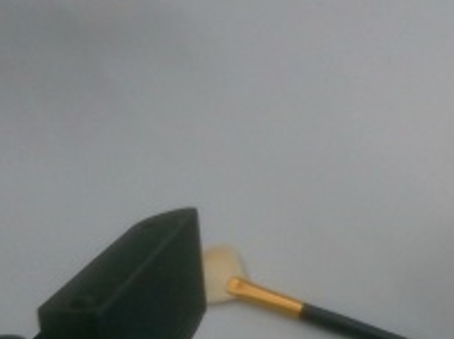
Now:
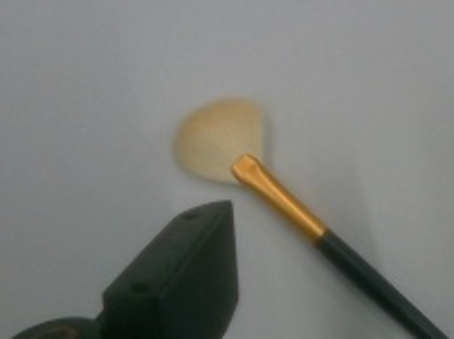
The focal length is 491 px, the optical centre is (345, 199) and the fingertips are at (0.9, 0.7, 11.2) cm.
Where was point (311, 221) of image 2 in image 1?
[291, 301]
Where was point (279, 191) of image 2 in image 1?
[263, 291]
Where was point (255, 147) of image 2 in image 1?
[236, 271]
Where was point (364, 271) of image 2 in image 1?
[342, 321]
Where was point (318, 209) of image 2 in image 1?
[295, 296]
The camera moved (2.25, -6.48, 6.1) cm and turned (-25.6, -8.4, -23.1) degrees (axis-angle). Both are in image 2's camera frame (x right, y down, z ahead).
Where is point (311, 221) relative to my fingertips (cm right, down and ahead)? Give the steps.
In image 1: (291, 301)
Lens distortion: small
Without the rotation = (291, 301) rotated by (25.6, 8.4, 23.1) degrees = (371, 68)
Shift in y = 68 - 221 = -153 px
Pixels from centre = 68 - 199 = -131 px
Depth = (focal length × move down - pixels from centre × move ahead) / shift = (491 × (-6.48) - (-131) × 6.1) / (-153) = (-3181.68 - (-799.1)) / (-153) = -2382.58 / (-153) = 15.6 cm
Right of the camera = (x - centre x) × depth / focal length = (311 - 345) × 15.6 / 491 = -1.1 cm
Down from the camera = (y - centre y) × depth / focal length = (221 - 199) × 15.6 / 491 = 0.7 cm
Offset = (right, down, depth) - fingertips = (-1.1, 0.7, 15.6) - (0.9, 0.7, 11.2) = (-2.0, 0.0, 4.4) cm
Between the fingers? no
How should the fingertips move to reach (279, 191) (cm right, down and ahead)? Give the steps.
In image 1: (263, 291)
Lens distortion: small
Without the rotation = (263, 291) rotated by (25.6, 8.4, 23.1) degrees = (349, 47)
Shift in y = 47 - 191 = -144 px
Pixels from centre = 47 - 199 = -152 px
Depth = (focal length × move down - pixels from centre × move ahead) / shift = (491 × (-6.48) - (-152) × 6.1) / (-144) = (-3181.68 - (-927.2)) / (-144) = -2254.48 / (-144) = 15.7 cm
Right of the camera = (x - centre x) × depth / focal length = (279 - 345) × 15.7 / 491 = -2.1 cm
Down from the camera = (y - centre y) × depth / focal length = (191 - 199) × 15.7 / 491 = -0.3 cm
Offset = (right, down, depth) - fingertips = (-2.1, -0.3, 15.7) - (0.9, 0.7, 11.2) = (-3.0, -1.0, 4.5) cm
Between the fingers? no
